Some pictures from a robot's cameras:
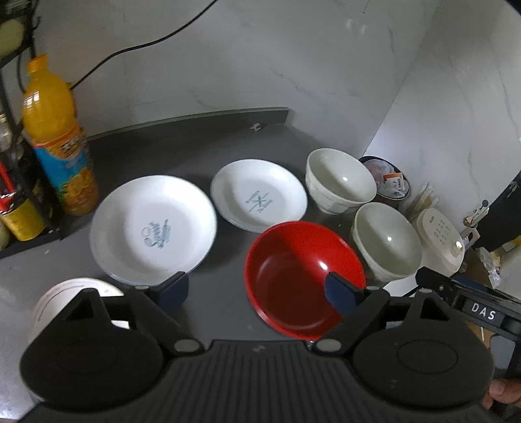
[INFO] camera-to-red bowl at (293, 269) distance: 36.7 cm
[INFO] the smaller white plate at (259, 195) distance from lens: 46.7 cm
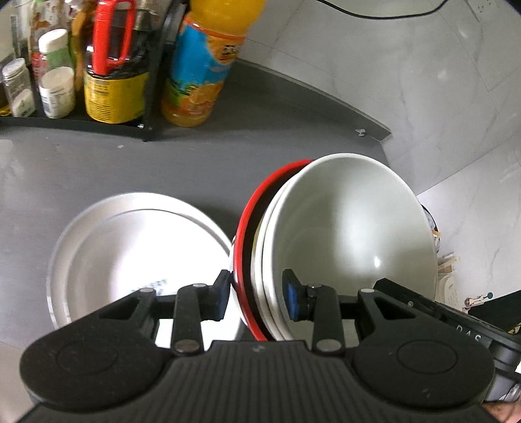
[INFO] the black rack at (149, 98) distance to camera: 24.2 cm
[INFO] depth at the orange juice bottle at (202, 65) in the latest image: 24.4 cm
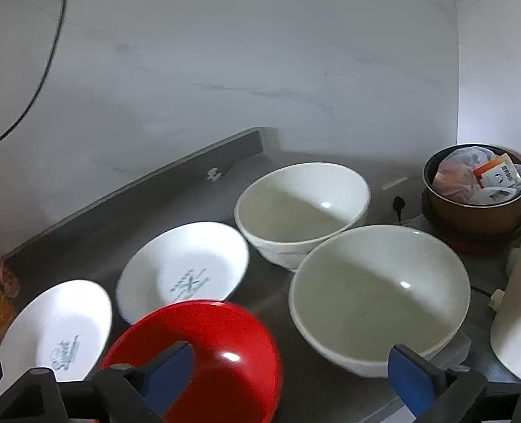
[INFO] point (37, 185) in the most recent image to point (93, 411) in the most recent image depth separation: 48.8 cm
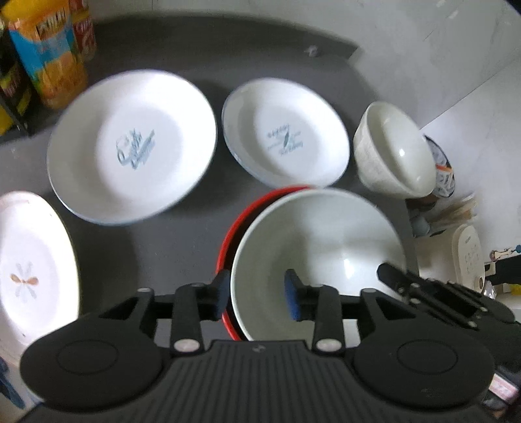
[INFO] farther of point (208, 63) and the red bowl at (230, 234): point (208, 63)
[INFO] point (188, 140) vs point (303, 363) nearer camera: point (303, 363)
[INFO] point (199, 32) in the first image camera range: 36.8 cm
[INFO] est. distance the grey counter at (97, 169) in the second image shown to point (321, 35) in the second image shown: 45.0 cm
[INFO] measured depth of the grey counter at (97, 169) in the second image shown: 26.6 cm
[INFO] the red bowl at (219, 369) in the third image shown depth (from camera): 33.2 cm
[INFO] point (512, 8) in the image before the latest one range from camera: 58.1 cm
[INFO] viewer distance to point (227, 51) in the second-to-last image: 60.2 cm
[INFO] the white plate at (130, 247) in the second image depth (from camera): 24.5 cm
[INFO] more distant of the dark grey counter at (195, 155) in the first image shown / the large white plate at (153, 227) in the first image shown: the dark grey counter
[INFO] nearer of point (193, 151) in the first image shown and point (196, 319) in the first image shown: point (196, 319) in the first image shown
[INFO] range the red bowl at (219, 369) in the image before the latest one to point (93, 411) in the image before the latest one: 27.4 cm
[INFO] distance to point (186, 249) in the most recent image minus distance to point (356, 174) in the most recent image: -9.6 cm
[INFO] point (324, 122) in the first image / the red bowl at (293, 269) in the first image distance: 60.1 cm
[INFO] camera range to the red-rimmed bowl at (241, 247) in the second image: 13.8 cm
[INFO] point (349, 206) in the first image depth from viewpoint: 42.1 cm
